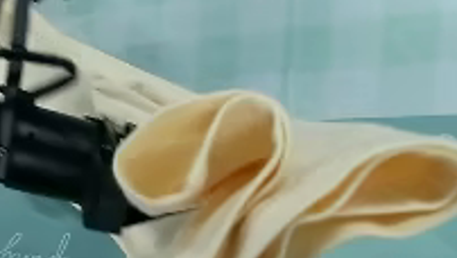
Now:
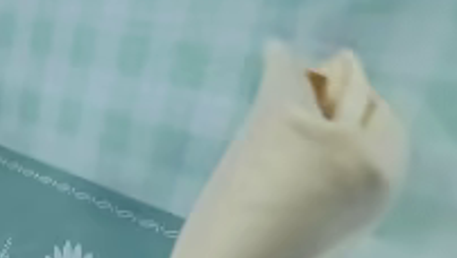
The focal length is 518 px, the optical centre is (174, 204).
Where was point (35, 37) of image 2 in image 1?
out of view
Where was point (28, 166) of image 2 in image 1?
out of view
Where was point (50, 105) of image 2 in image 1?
out of view
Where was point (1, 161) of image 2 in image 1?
out of view
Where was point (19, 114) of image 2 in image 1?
out of view
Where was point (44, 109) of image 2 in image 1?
out of view
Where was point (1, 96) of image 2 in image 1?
out of view
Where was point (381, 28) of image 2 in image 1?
out of view
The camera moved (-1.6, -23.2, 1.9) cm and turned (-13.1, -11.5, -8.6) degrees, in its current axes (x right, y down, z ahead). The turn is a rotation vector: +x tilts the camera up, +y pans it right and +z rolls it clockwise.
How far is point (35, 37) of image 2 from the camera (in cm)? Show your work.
Match in image 1: out of view, so can't triangulate
Estimated depth: about 64.7 cm
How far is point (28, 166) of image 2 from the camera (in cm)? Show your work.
Match in image 1: out of view, so can't triangulate
Estimated depth: about 66.5 cm
